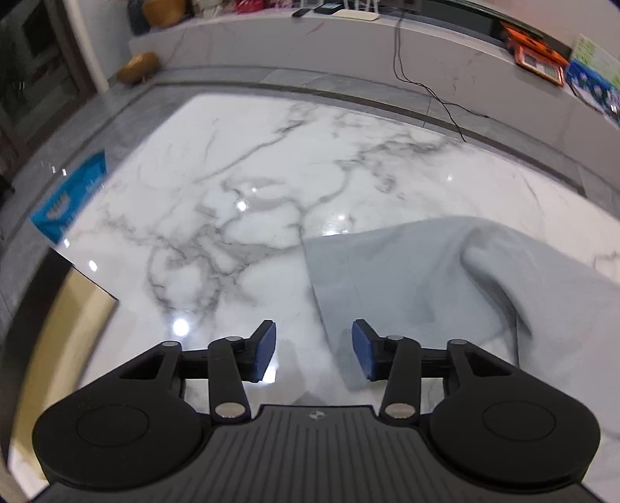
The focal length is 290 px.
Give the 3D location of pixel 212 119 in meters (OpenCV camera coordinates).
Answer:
(-0.133, -0.179, 0.328)

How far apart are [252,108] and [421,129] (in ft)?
0.701

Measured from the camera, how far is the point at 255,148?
0.946ft

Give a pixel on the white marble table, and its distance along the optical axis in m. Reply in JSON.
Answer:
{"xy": [232, 186], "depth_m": 0.261}

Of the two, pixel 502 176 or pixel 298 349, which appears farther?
pixel 502 176

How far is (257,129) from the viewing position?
0.307 metres

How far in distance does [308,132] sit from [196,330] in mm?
232

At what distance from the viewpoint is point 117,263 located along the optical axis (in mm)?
222

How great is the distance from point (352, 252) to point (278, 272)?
58 mm

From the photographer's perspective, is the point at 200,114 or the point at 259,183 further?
the point at 200,114

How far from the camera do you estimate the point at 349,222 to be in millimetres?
234

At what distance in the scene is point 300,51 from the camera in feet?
3.691

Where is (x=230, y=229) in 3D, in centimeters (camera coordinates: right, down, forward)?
(-7.1, -2.4, 23.5)

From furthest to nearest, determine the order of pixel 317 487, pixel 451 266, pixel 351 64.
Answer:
1. pixel 351 64
2. pixel 451 266
3. pixel 317 487

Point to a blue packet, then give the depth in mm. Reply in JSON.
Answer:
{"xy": [71, 197], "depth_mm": 377}

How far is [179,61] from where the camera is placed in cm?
136.8

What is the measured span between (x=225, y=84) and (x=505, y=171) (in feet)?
4.551

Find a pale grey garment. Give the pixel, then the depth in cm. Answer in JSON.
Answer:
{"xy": [407, 279], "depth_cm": 20.7}

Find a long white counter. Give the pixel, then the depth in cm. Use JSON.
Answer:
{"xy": [348, 50], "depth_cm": 104.6}

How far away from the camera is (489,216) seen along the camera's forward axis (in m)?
0.236

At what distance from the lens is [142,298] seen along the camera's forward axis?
20.5 cm
